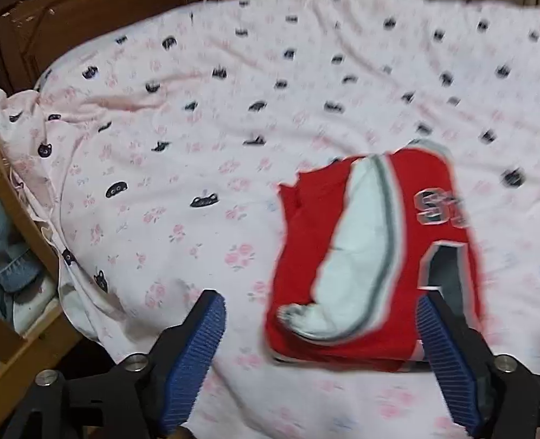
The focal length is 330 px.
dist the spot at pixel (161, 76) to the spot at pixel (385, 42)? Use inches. Roughly 20.0 inches in a straight line.
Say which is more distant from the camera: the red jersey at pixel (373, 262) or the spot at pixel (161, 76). The spot at pixel (161, 76) is the farther one.
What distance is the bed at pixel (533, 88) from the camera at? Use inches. Approximately 20.3 inches.
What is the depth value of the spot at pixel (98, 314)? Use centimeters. Around 34.7 centimeters.
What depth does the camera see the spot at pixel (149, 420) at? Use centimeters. 6.4 centimeters or so.
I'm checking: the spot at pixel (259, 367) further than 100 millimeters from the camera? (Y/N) Y
